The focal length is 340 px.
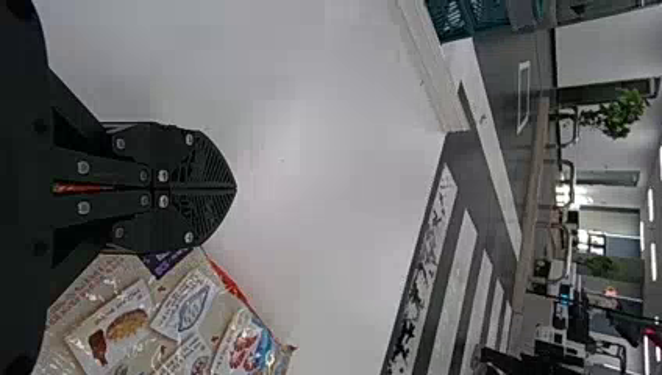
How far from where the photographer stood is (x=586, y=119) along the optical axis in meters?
7.072

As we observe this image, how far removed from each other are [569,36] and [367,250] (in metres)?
10.472

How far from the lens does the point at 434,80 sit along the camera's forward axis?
55.0 centimetres

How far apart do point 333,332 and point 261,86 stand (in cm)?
27.0

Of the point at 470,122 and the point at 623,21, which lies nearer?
the point at 470,122

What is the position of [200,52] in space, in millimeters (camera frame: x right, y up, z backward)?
(-98, 97, -244)

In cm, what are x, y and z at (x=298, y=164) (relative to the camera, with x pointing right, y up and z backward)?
(-3.6, 2.0, -32.8)

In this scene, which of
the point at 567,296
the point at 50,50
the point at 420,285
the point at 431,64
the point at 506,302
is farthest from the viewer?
the point at 567,296

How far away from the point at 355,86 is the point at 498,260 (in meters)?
4.826

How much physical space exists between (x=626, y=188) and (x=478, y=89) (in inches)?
418.74

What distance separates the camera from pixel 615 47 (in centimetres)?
805.6

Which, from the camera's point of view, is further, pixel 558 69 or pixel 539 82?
pixel 558 69

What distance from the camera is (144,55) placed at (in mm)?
213

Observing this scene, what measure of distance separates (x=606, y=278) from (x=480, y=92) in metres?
11.003

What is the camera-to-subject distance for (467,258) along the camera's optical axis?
11.140 ft

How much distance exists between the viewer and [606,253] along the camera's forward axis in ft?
35.809

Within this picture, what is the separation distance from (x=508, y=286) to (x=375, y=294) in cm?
556.7

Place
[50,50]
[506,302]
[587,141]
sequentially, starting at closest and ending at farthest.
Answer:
[50,50] → [506,302] → [587,141]

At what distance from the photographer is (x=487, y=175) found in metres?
3.942

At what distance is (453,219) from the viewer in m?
3.002

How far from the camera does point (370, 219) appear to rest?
1.429 ft

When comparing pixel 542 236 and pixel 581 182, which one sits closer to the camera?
pixel 542 236

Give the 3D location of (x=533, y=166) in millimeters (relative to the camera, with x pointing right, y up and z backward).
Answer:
(3812, 380, -6532)
